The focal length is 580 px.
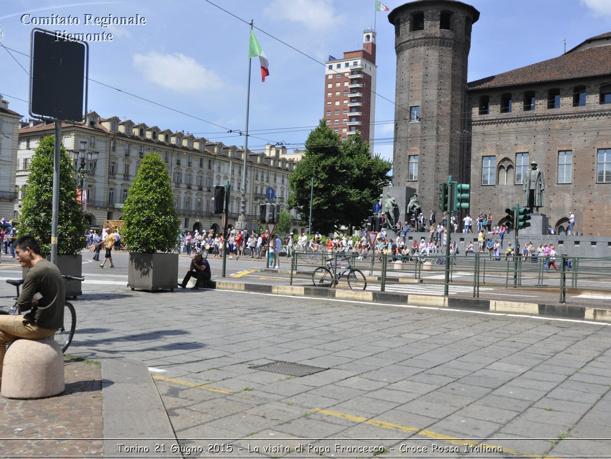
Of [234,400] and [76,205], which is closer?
[234,400]

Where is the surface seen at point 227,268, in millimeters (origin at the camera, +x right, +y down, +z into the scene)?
(-3675, 1840, 27064)

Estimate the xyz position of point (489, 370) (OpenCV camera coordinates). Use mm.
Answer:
(2227, 1700, 6957)

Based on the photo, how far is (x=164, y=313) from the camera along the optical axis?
11337mm

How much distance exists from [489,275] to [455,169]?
119ft

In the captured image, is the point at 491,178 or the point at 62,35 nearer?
the point at 62,35

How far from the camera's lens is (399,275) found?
17.3 meters

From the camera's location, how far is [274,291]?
54.0 feet

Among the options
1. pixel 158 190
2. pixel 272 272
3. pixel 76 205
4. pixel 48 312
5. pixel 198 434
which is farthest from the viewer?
pixel 272 272

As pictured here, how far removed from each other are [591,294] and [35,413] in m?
13.5

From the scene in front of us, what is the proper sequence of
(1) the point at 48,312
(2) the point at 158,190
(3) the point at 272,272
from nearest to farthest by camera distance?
(1) the point at 48,312 < (2) the point at 158,190 < (3) the point at 272,272

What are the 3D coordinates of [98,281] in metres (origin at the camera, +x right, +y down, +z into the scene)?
(-6.36, 1.59, 17.79)

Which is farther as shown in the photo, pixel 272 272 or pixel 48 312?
pixel 272 272

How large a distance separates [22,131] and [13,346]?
250 ft

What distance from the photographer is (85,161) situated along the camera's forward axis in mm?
34208

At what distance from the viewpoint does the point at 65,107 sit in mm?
6582

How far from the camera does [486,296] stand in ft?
50.7

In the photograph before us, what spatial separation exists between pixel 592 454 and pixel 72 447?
12.2ft

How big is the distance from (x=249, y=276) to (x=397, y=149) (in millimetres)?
32794

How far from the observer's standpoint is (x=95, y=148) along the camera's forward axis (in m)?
68.7

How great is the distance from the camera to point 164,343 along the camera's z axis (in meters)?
8.25

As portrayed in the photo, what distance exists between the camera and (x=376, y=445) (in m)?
4.26

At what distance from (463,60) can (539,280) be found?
1524 inches
